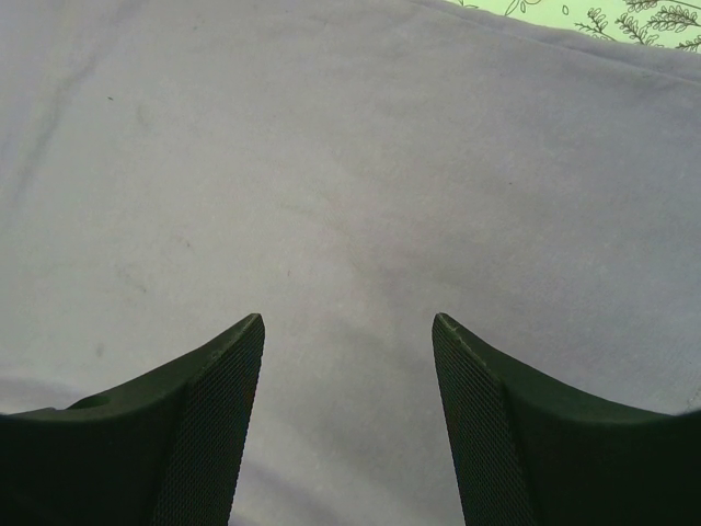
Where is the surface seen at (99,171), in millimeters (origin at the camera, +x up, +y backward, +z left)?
(67, -297, 176)

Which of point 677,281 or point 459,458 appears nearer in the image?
point 459,458

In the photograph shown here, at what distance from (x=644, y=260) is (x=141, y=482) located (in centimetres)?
20.1

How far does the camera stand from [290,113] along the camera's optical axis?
0.798 ft

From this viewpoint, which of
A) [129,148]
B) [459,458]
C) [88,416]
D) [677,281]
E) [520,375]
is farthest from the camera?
[129,148]

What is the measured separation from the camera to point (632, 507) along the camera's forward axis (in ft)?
0.16

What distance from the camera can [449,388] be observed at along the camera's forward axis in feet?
0.40

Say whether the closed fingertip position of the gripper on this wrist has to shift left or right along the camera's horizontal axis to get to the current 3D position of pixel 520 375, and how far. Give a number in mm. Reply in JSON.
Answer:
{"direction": "right", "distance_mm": 37}

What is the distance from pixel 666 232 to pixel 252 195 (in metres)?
0.21

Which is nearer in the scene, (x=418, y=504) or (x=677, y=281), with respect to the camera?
(x=677, y=281)

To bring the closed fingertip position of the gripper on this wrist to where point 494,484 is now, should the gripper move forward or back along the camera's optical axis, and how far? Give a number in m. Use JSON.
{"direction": "back", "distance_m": 0.064}

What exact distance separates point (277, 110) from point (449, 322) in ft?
0.56

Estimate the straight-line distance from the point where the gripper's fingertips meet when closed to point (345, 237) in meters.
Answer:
0.09

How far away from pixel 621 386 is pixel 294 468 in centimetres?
17.3

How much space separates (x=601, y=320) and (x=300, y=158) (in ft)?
0.56

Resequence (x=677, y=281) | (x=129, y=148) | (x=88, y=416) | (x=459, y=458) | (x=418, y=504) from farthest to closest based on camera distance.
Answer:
(x=129, y=148) → (x=418, y=504) → (x=677, y=281) → (x=459, y=458) → (x=88, y=416)

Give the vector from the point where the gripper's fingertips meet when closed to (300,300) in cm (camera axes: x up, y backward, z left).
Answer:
(0.1, -9.3, 2.7)

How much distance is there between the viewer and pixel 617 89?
7.34 inches

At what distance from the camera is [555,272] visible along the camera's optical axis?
19.5 centimetres

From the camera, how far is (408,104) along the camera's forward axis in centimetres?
21.9

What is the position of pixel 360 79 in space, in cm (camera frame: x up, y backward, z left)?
(10.0, -22.8, -0.5)

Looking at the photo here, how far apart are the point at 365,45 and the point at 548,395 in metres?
0.21

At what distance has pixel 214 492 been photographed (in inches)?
3.82

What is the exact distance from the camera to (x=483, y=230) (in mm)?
207

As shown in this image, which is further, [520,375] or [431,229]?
[431,229]

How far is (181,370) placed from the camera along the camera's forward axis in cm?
9.3

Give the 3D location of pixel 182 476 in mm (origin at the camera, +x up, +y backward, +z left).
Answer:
(-39, -79, 31)
